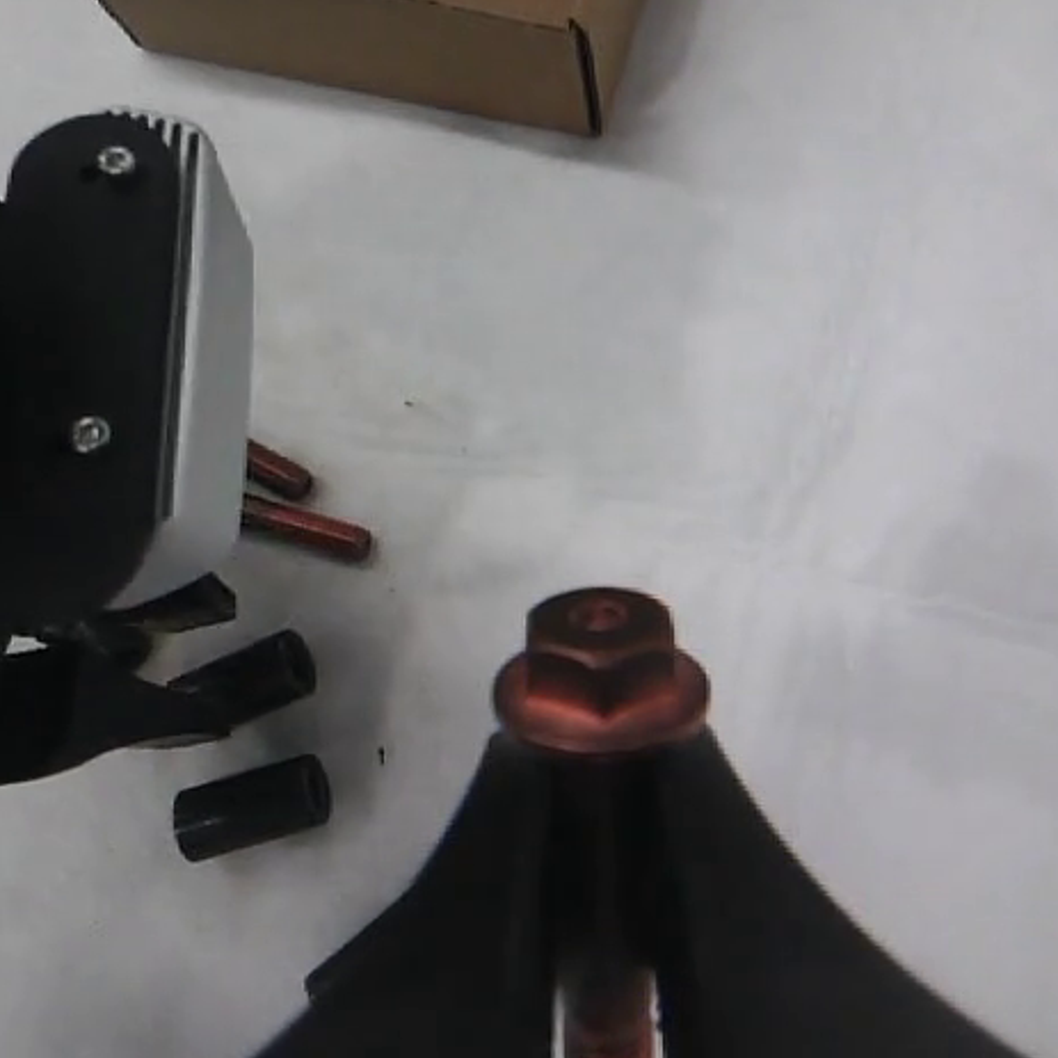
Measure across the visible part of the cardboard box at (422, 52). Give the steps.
Physical size ~ 14.1 cm
Edge pixels: (149, 52), (627, 52)
Size in the image = 627 - 149 = 478 px
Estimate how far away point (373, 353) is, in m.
0.307
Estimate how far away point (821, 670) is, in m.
0.275
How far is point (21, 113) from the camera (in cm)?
33.7
